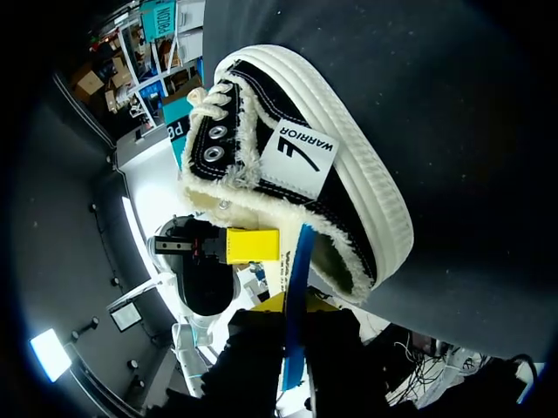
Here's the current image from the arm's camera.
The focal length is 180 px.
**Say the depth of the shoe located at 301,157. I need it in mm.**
About 88 millimeters.

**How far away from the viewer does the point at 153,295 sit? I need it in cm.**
About 216.0 centimeters.

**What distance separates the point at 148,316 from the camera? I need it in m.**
About 2.067 meters.

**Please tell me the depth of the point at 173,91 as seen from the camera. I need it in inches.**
About 73.8 inches.

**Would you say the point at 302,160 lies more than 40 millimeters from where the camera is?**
Yes.

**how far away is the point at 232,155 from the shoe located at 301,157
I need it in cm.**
About 3.6 centimeters.

